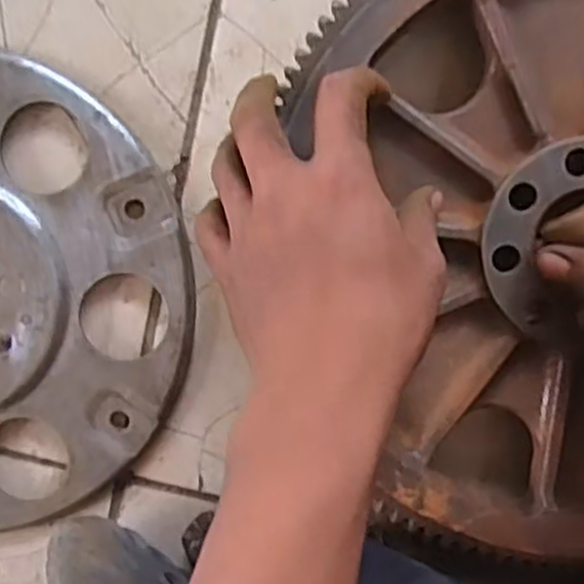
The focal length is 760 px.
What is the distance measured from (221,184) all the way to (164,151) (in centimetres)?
9.0

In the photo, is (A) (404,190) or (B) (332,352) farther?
(A) (404,190)

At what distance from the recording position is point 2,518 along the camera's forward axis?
433 mm

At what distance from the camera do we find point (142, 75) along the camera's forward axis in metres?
0.41

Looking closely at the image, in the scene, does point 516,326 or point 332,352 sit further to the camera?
point 516,326

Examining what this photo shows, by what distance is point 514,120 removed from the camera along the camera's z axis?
372mm

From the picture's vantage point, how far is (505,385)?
1.271 feet

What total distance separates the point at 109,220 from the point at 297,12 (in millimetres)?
147

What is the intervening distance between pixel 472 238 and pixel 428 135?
0.173 feet

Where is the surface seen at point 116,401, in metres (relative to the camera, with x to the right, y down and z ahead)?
(-0.098, 0.061, 0.420)

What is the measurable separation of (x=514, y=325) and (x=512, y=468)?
10.2cm

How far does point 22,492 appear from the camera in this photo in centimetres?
43.5

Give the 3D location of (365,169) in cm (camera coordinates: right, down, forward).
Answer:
(2.9, -4.7, 30.4)

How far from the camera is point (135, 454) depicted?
1.385 ft

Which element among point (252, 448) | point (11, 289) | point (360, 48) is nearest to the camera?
point (252, 448)

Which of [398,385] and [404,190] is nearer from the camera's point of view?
[398,385]

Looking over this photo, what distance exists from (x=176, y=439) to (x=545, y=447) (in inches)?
7.82

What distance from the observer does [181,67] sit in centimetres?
41.3

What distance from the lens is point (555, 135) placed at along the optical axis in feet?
1.22

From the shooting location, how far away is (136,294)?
1.390 ft

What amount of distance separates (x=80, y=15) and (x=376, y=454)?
0.937 ft

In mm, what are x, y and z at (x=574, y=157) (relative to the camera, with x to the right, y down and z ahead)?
(131, -62, 365)

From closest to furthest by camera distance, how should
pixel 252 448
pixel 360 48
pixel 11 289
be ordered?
1. pixel 252 448
2. pixel 360 48
3. pixel 11 289
